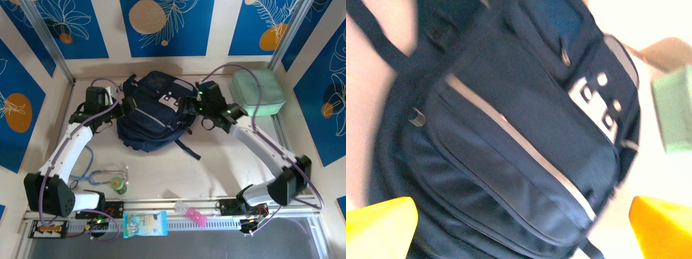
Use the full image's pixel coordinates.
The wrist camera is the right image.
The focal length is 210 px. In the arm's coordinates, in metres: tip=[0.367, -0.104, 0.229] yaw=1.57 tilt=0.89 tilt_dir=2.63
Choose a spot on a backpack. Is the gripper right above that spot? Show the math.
Backpack: at (508, 139)
Where the gripper would land: (455, 197)
Offset right in the picture ≈ 0.040 m
Offset up in the picture ≈ 0.053 m
Picture right, in the arm's axes = (cos(yaw), sin(yaw)) = (cos(1.57), sin(1.57)) = (0.001, 1.000)
Picture up, in the arm's axes = (-sin(yaw), cos(yaw)) = (-1.000, 0.001)
Move = offset right × picture right + offset up × picture up = 0.040 × (0.001, 1.000) + 0.053 × (-1.000, 0.001) = (-0.053, 0.040) m
Target = tip + move = (0.367, -0.104) + (-0.053, 0.040) = (0.314, -0.064) m
Distance to move = √((-0.053)² + 0.040²) = 0.066 m
Lined up (within 0.02 m)? 0.066 ≥ 0.02, so no
